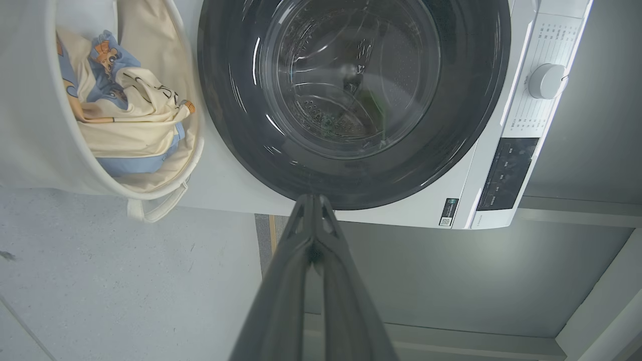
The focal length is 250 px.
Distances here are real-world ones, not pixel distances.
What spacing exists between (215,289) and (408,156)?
94.4 centimetres

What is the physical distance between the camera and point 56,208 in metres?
0.40

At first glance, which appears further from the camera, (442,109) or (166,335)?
(166,335)

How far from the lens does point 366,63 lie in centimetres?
44.8

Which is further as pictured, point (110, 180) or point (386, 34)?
point (386, 34)

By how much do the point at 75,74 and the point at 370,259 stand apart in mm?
1994

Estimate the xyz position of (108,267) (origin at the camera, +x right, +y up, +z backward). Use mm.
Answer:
(-452, -196, -500)

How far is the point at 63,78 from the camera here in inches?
10.30

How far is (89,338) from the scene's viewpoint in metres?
0.46

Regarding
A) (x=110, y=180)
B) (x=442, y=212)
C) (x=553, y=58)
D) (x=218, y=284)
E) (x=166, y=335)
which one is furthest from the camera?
(x=218, y=284)

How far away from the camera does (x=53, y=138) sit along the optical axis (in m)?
0.26

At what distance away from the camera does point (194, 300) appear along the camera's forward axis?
838mm

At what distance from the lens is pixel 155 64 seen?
0.42 metres

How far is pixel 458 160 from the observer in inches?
16.90

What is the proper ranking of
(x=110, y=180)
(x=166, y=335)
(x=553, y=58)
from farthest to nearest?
(x=166, y=335) > (x=553, y=58) > (x=110, y=180)

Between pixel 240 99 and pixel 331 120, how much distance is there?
0.17 m

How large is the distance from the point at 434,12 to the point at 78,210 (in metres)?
0.71

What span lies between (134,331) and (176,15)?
70.7 cm

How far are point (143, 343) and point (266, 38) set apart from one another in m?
0.79

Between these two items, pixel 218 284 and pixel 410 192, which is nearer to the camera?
pixel 410 192

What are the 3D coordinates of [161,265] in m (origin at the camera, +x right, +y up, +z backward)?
(-0.444, -0.252, -0.668)

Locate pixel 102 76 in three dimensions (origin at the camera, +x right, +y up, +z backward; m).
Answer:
(-0.289, 0.131, -0.308)

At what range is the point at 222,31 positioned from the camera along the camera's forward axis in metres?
0.40
